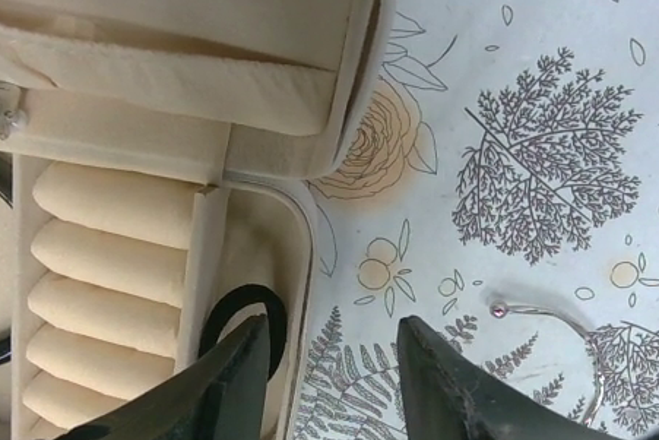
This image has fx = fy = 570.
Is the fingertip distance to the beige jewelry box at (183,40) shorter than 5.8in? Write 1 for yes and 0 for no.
1
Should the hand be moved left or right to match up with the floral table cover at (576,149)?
right
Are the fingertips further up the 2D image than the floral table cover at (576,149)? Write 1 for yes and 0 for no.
0
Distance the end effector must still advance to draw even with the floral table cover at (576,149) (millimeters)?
55
